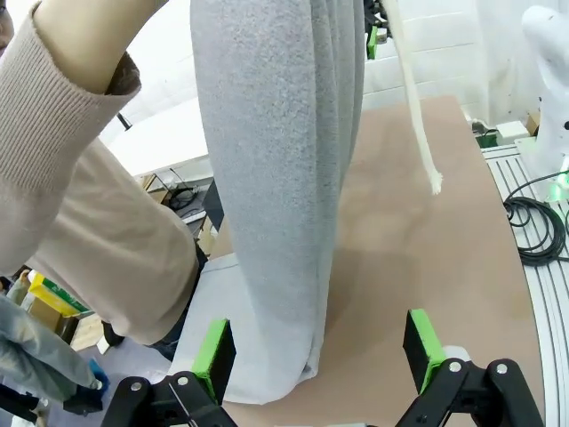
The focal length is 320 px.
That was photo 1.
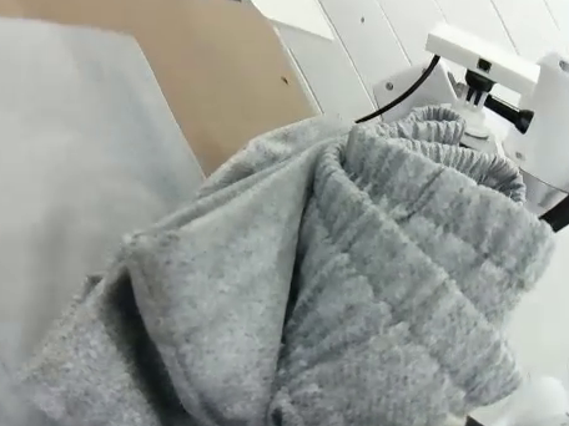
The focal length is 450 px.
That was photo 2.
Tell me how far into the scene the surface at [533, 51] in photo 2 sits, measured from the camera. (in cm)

Roughly 145.6 cm.

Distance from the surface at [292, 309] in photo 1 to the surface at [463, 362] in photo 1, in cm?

About 15.6 cm, straight-line.

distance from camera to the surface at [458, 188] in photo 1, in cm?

53.3 cm or so.

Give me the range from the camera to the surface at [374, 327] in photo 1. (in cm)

Its depth is about 43.7 cm.

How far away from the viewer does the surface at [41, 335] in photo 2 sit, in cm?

19.5 cm from the camera.

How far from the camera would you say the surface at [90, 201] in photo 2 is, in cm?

The camera is 25.5 cm from the surface at [90, 201] in photo 2.

